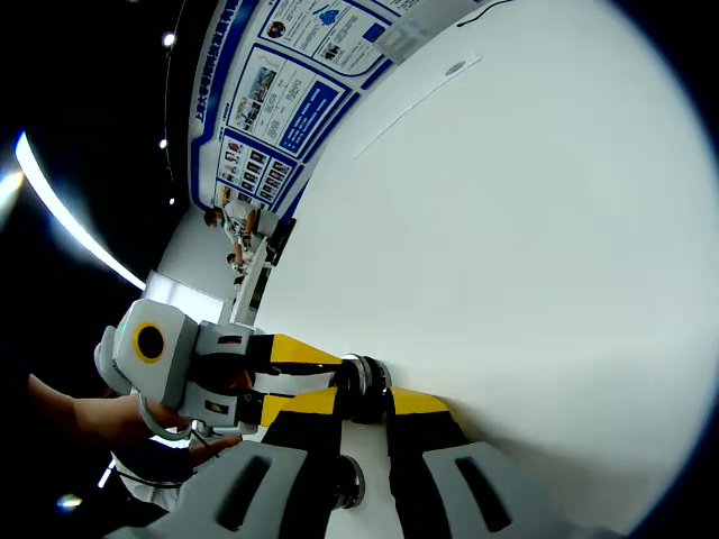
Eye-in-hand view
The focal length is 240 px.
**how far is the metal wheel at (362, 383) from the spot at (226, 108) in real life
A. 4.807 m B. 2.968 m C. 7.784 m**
B

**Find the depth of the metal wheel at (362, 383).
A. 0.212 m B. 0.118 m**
B

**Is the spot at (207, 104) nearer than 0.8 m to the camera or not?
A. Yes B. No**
B

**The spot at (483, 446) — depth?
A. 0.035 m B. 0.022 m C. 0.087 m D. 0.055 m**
D

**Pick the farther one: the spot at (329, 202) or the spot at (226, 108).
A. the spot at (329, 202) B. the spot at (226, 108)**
B

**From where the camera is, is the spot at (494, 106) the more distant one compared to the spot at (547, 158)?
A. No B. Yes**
B

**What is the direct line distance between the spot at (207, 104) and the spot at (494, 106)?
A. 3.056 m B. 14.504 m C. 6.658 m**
A

